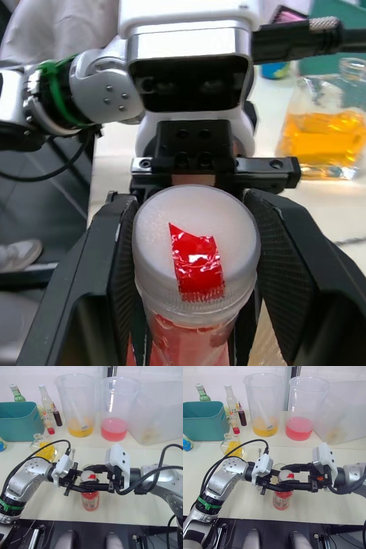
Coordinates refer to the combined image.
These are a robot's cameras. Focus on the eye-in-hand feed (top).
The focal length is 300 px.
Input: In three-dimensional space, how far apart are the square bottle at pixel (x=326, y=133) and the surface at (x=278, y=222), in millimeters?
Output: The distance is about 318 mm.
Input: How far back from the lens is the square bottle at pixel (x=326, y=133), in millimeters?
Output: The square bottle at pixel (x=326, y=133) sits about 353 mm away.
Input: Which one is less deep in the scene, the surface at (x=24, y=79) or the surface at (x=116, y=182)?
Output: The surface at (x=24, y=79) is closer.
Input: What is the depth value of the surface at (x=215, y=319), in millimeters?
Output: Roughly 79 mm.
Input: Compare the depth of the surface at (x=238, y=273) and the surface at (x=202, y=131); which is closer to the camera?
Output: I'd say the surface at (x=238, y=273).
